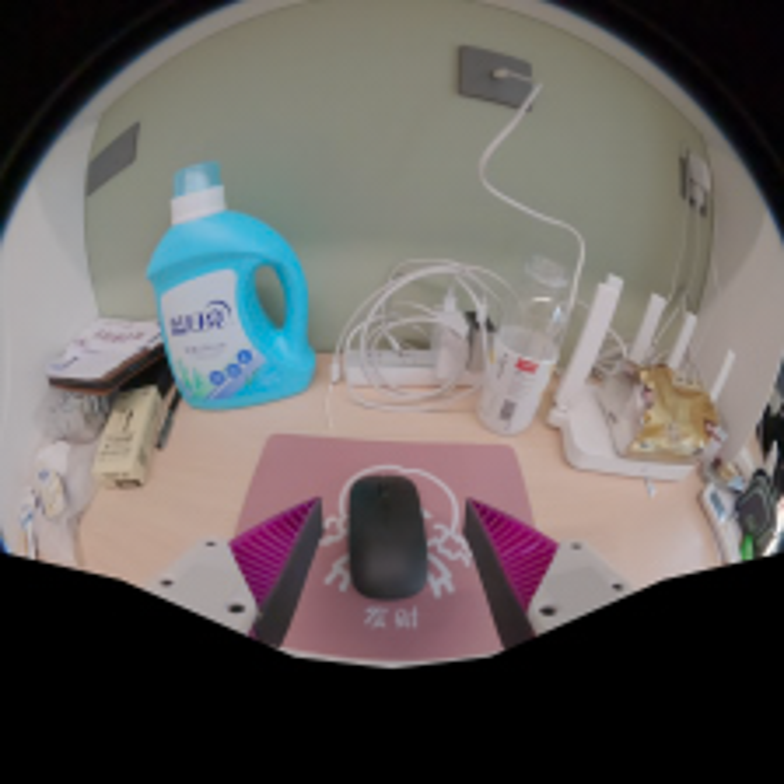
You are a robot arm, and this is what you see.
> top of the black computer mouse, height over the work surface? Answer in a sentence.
Measured up from the work surface, the highest point of the black computer mouse is at 3.0 cm.
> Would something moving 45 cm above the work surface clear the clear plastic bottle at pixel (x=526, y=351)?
Yep.
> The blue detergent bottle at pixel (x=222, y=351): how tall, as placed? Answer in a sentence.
The blue detergent bottle at pixel (x=222, y=351) stands 26.2 cm high.
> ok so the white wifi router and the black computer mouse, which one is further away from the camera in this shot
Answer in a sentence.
Comparing how far the white wifi router and the black computer mouse are from the camera, the farther is the white wifi router.
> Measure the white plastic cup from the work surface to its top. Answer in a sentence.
As it sits, the white plastic cup is 11.8 cm tall.
